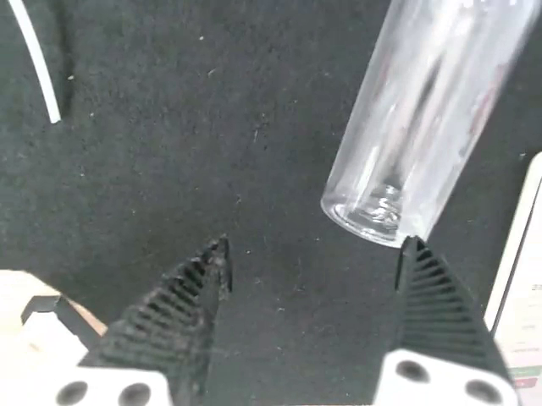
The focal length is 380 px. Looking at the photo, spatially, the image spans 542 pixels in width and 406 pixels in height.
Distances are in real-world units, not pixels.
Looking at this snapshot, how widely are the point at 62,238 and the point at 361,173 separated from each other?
0.13 m

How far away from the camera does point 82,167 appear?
150mm

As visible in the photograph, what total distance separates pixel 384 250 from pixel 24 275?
159 mm

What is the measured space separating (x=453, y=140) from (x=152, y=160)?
0.380ft

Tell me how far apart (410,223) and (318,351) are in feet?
0.27

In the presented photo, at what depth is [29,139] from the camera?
144 millimetres

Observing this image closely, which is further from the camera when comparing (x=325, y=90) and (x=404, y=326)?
(x=325, y=90)

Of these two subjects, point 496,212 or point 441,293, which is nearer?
point 441,293

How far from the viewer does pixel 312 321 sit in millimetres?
188

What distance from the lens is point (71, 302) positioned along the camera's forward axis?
0.17 metres

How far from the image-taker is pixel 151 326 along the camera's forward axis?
0.300 feet

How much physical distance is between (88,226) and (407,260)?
0.12 metres

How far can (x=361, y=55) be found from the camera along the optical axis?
0.460ft

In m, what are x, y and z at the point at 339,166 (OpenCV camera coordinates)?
(0.030, -0.013, 0.156)

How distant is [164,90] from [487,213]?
5.65 inches

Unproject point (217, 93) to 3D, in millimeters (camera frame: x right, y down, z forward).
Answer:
(-18, -39, 142)

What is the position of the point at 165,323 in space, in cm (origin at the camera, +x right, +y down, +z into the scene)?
(-2.4, 3.0, 9.3)

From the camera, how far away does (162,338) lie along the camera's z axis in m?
0.09

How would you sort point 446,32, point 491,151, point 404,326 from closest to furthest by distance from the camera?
1. point 404,326
2. point 446,32
3. point 491,151

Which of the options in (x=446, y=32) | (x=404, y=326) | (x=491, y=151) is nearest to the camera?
(x=404, y=326)

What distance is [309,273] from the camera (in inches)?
6.97

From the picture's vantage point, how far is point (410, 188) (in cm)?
15.5
